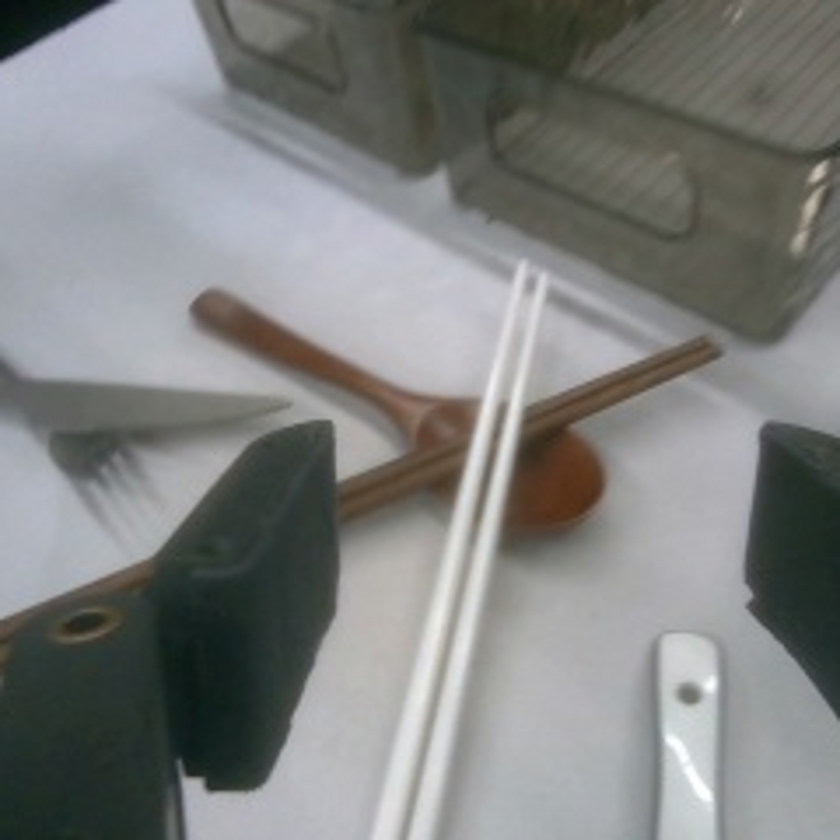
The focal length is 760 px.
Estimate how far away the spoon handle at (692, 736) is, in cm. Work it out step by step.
Actual size ≈ 1.4 cm
Endpoints: (659, 736), (719, 736)
Size in pixels = 719 - 659 = 60 px
Distance from the camera = focal length · actual size / size in pixels = 760 · 1.4 / 60 = 17.7 cm
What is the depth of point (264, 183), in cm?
34.8
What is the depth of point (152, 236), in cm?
33.6
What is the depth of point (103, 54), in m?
0.439
